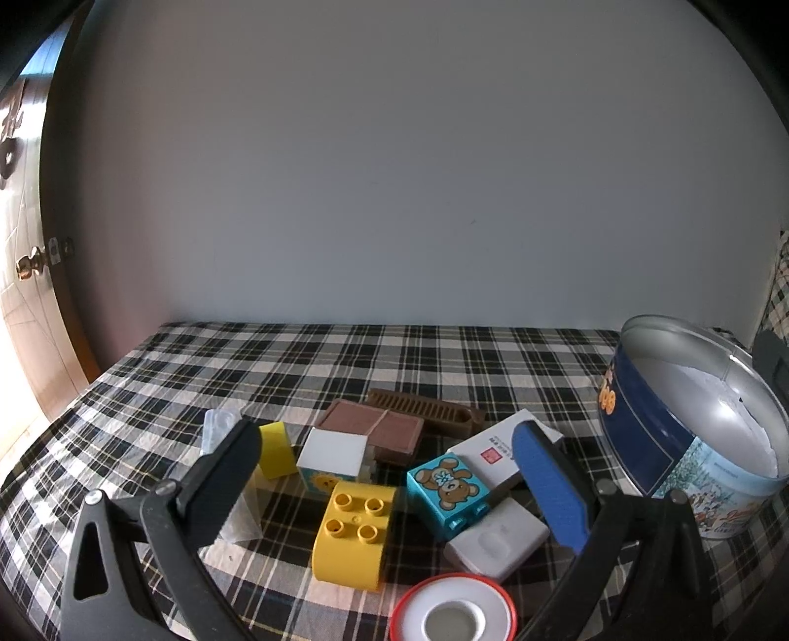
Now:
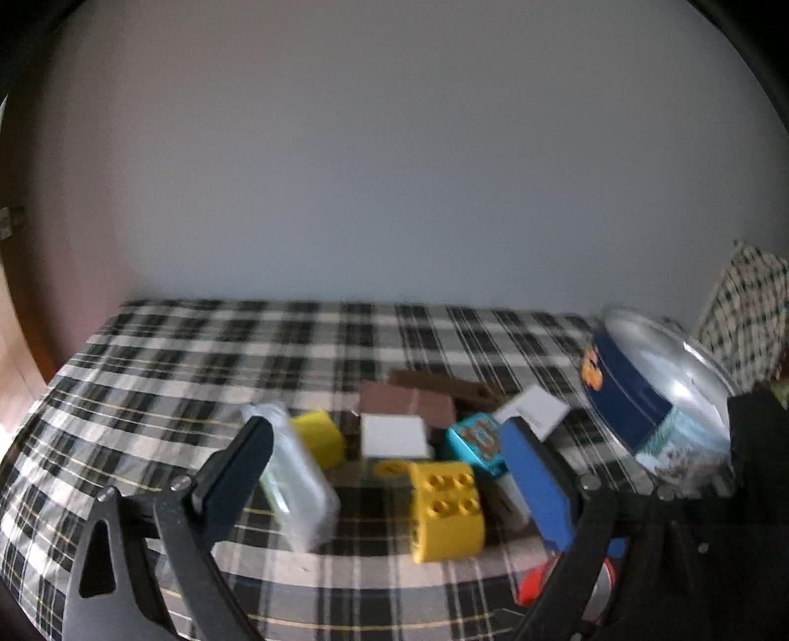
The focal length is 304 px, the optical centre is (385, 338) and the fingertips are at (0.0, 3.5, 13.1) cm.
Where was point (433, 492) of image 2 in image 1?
[339, 511]
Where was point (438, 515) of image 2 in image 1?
[332, 534]
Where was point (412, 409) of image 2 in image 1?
[372, 428]
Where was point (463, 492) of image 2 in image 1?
[371, 518]
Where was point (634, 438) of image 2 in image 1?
[649, 477]
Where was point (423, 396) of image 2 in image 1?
[391, 416]
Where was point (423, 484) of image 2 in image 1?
[332, 501]
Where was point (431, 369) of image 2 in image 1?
[420, 390]
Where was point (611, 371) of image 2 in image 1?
[623, 391]
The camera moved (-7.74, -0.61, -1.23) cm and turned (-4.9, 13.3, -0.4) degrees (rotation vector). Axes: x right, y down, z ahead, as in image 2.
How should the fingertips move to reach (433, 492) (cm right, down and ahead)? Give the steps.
Match in image 1: (339, 511)
Lens distortion: noticeable, but triangulation still works here
Corrected for the turn = (339, 511) rotated by (4.9, -13.3, 0.4) degrees = (265, 487)
Shift in x = 265 - 433 = -168 px
Pixels from centre = 265 - 385 = -120 px
Depth = (focal length × move right - pixels from centre × move ahead) / shift = (304 × (-7.74) - (-120) × (-1.23)) / (-168) = (-2352.96 - 147.6) / (-168) = -2500.56 / (-168) = 14.9 cm
Right of the camera ≈ 2.6 cm
Down from the camera ≈ 8.4 cm
From the fingertips = (right, down, depth) - fingertips = (2.6, 8.4, 14.9) - (0.0, 3.5, 13.1) = (2.6, 4.9, 1.8) cm
If I closed now, would that point be between the fingertips? no
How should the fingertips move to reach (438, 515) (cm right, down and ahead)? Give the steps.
Match in image 1: (332, 534)
Lens distortion: too large to triangulate
Depth by eye ≈ 12.7 cm
Right of the camera ≈ 2.5 cm
Down from the camera ≈ 8.5 cm
From the fingertips = (right, down, depth) - fingertips = (2.5, 8.5, 12.7) - (0.0, 3.5, 13.1) = (2.5, 5.0, -0.4) cm
If I closed now, would that point be between the fingertips? no
